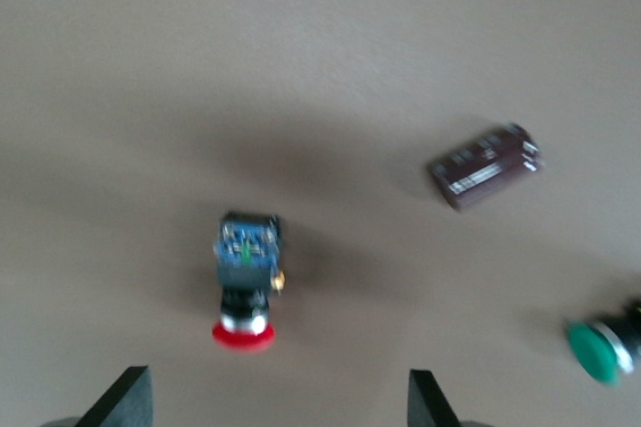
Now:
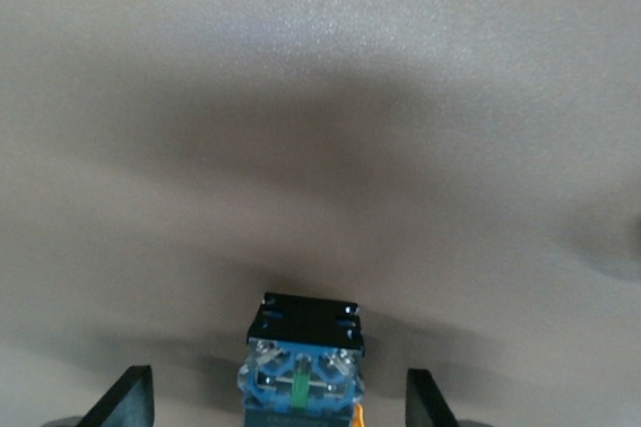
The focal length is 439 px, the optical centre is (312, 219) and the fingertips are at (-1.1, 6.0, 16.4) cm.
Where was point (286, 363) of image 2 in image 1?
[238, 238]
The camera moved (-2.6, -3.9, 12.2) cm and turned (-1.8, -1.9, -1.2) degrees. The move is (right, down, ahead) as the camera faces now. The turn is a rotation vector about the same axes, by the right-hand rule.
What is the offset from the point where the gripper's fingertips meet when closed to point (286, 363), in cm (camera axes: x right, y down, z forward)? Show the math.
Match in image 1: (238, 238)
Lens distortion: small
Corrected for the turn = (238, 238) rotated by (1.8, 1.9, 1.2) degrees = (253, 223)
Parallax in y = 223 - 363 = -140 px
Pixels from centre = 223 - 219 = 4 px
Depth = (focal length × move down - pixels from centre × move ahead) / parallax = (439 × (-3.9) - 4 × 12.2) / (-140) = (-1712.1 - 48.8) / (-140) = -1760.9 / (-140) = 12.6 cm
Right of the camera = (x - centre x) × depth / focal length = (286 - 312) × 12.6 / 439 = -0.7 cm
Down from the camera = (y - centre y) × depth / focal length = (363 - 219) × 12.6 / 439 = 4.1 cm
Offset = (right, down, depth) - fingertips = (-0.7, 4.1, 12.6) - (-1.1, 6.0, 16.4) = (0.4, -1.9, -3.8) cm
Would the fingertips close on that exact spot? no
